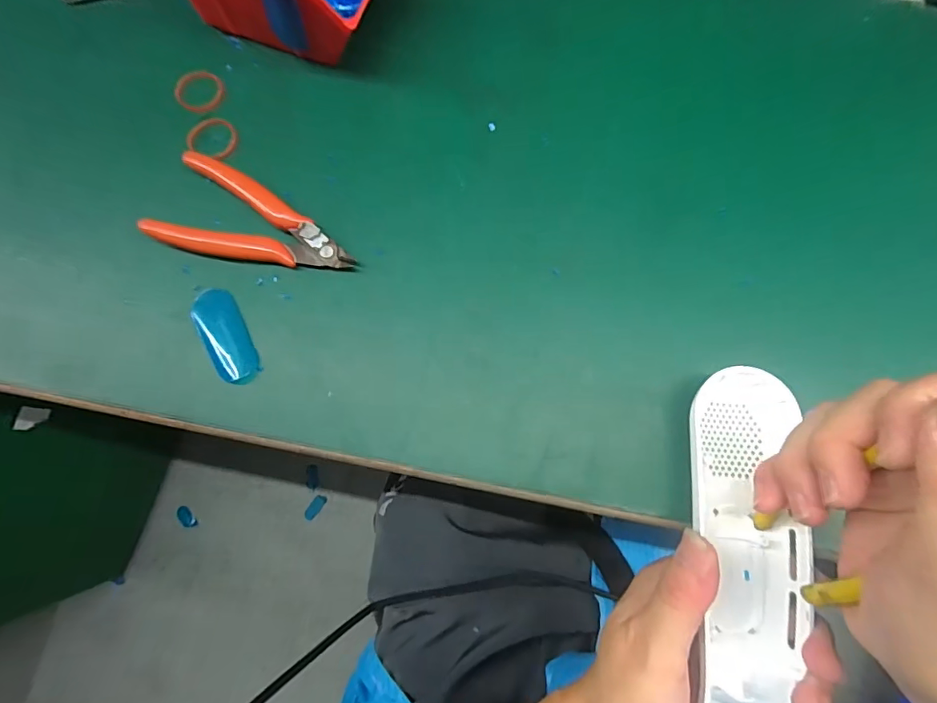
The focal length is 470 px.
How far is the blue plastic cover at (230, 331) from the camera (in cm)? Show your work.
Opposite edges: (204, 290), (248, 381)
Physical size ≈ 5.7 cm
Apparent size = √((248 − 204)² + (381 − 290)²) = 101 px
Distance from the camera = focal length × physical size ÷ apparent size = 470 × 5.7 ÷ 101 = 26.5 cm
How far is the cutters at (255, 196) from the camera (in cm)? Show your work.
Opposite edges: (137, 222), (356, 264)
Physical size ≈ 12.8 cm
Apparent size = √((356 − 137)² + (264 − 222)²) = 223 px
Distance from the camera = focal length × physical size ÷ apparent size = 470 × 12.8 ÷ 223 = 27.0 cm
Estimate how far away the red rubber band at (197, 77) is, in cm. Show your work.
Opposite edges: (173, 91), (225, 91)
Physical size ≈ 3.3 cm
Apparent size = 225 − 173 = 52 px
Distance from the camera = focal length × physical size ÷ apparent size = 470 × 3.3 ÷ 52 = 29.8 cm
